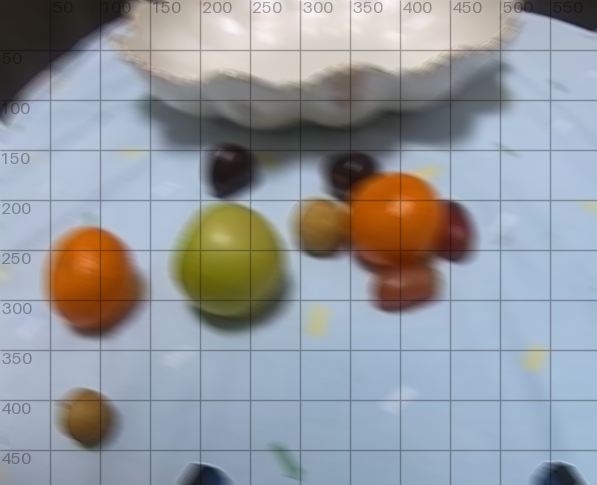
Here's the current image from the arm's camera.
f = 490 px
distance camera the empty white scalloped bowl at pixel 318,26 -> 0.412 m
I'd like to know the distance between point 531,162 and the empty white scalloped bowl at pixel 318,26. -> 0.238 m
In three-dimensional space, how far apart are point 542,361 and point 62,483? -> 0.214 m
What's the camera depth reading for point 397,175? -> 0.224 m
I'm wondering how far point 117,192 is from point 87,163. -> 0.052 m
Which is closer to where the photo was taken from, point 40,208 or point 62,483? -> point 62,483
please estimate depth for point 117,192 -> 0.291 m
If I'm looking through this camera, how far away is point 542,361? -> 0.183 m
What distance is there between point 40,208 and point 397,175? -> 0.230 m
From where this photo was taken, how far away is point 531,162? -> 0.270 m
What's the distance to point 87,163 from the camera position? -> 0.318 m
